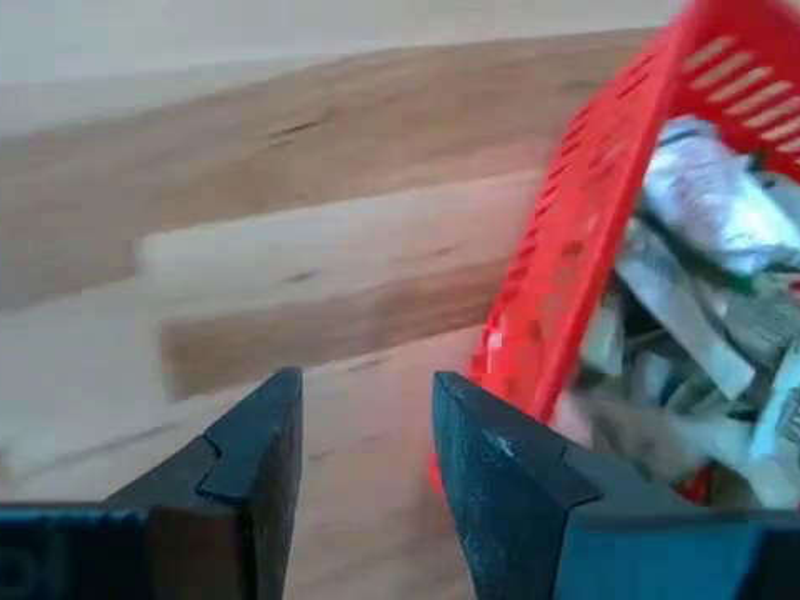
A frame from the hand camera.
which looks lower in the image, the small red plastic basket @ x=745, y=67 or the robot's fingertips the robot's fingertips
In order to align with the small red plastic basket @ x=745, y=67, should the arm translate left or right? right
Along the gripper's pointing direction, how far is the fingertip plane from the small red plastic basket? 5.6 cm
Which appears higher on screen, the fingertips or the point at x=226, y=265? the point at x=226, y=265
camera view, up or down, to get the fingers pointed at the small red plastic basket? up
